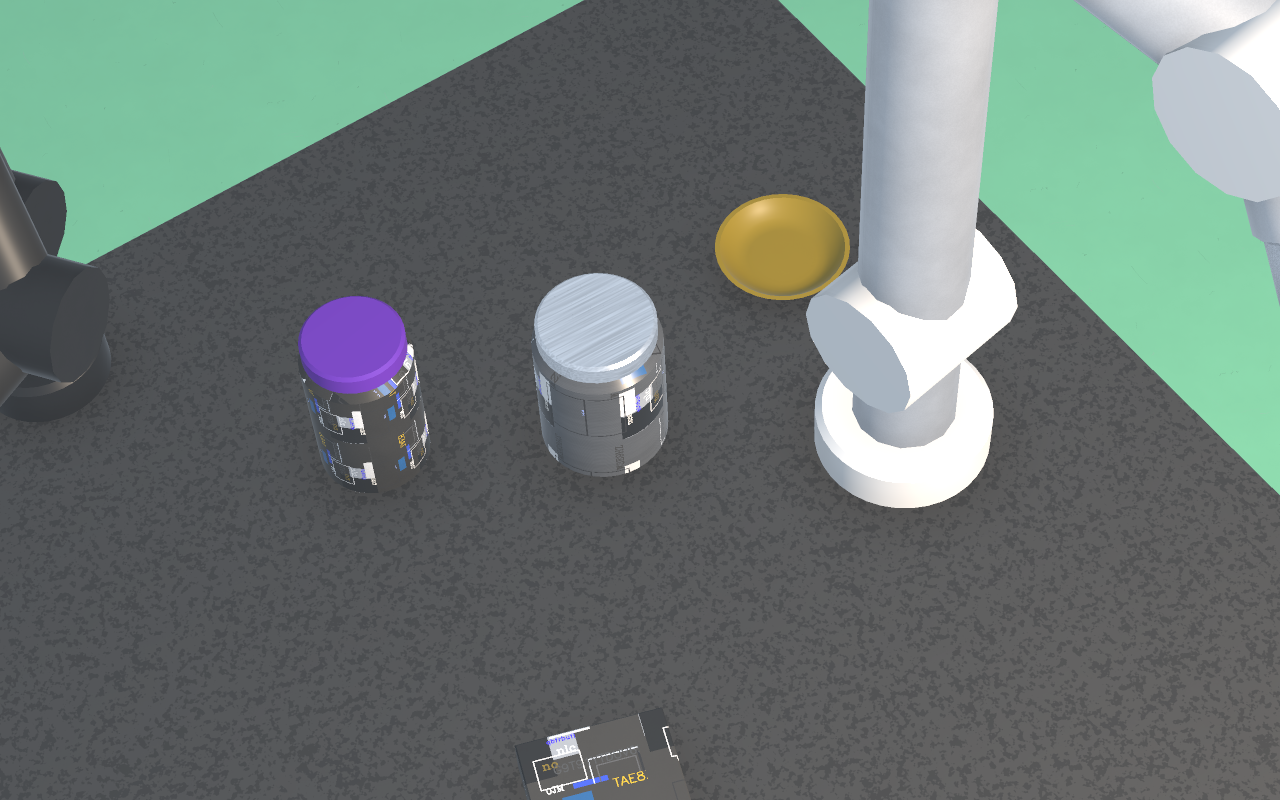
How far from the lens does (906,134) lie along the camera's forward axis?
4.295ft

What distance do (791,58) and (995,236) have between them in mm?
200

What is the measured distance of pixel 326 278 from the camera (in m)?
1.67

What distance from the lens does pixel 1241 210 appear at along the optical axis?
2.50 m

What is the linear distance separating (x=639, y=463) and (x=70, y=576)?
0.34 metres

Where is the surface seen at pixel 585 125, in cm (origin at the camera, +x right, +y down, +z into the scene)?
(-3.6, -18.2, 173.3)

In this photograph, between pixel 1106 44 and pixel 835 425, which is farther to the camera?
pixel 1106 44

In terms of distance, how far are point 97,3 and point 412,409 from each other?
1331mm

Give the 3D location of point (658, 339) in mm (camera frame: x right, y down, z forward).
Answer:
(11, -35, 1513)

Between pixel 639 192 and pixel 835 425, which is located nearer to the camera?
pixel 835 425

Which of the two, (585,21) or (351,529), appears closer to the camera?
(351,529)

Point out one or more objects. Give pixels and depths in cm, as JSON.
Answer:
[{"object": "bowl", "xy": [782, 247], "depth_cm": 166.3}]

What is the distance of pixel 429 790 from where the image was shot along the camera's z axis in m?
1.46

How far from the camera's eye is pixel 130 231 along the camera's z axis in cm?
253.8

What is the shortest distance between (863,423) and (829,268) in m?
0.15

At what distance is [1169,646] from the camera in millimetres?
1492

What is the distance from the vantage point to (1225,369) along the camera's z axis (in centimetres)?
239.4

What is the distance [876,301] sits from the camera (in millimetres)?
1431
